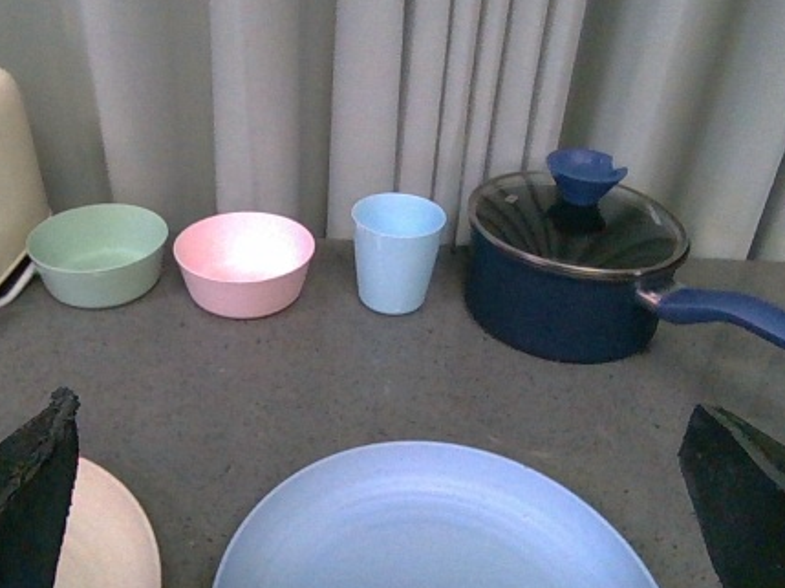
the light blue plate at pixel (x=401, y=565) in-plane gripper correction - Right 38mm / down 269mm.
TCP to the light blue plate at pixel (x=401, y=565) along tool axis - 182mm.
